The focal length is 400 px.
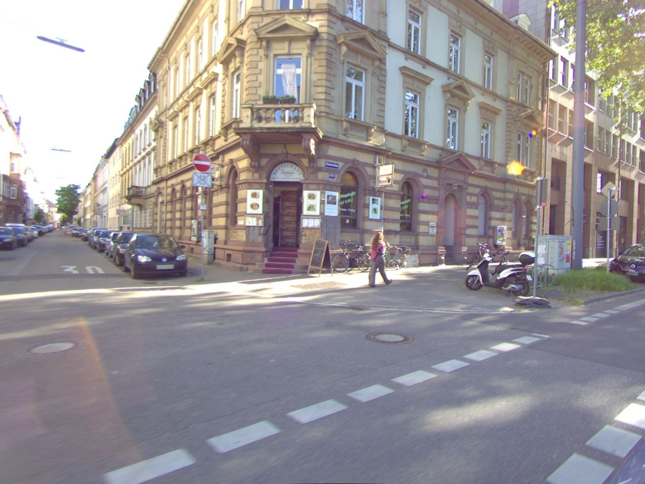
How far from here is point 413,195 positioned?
1882cm

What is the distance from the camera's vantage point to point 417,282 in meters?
12.7

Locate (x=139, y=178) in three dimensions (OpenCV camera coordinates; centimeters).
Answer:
(-1713, -570, 3809)

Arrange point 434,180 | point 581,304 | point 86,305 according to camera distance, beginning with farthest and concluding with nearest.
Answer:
point 434,180 → point 581,304 → point 86,305

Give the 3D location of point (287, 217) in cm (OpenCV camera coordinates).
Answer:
(-150, -104, 1744)

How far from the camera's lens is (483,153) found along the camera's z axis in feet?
78.4

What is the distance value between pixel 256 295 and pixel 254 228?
5894 millimetres

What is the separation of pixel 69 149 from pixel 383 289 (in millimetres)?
30307

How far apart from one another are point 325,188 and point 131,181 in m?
34.0

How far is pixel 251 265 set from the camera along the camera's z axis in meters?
15.2

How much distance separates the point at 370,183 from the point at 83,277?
10.6 meters

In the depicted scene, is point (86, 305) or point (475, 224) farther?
point (475, 224)

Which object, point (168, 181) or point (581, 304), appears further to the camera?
point (168, 181)

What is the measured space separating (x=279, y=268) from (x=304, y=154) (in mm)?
4173

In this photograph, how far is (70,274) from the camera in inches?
540

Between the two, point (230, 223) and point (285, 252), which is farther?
point (230, 223)

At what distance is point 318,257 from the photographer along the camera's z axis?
1427 centimetres

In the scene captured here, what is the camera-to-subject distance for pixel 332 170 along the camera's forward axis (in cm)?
1514

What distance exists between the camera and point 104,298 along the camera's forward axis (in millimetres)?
8828

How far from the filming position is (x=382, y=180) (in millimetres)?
16097

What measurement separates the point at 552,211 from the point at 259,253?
2145 cm

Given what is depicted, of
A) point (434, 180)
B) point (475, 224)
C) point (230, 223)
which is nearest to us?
point (230, 223)

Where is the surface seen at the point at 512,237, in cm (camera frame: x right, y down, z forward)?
(1135, -27, 2349)
